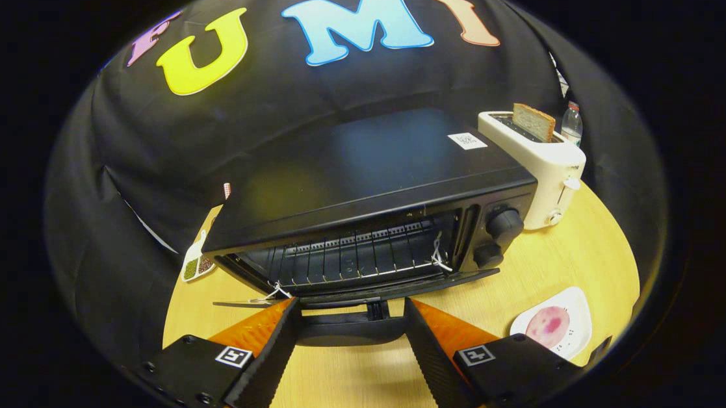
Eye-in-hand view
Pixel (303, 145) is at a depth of 293mm.
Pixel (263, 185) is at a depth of 230mm.
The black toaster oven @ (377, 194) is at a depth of 160mm.
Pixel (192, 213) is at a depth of 554mm.
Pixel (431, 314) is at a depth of 110mm.
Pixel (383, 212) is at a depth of 145mm.
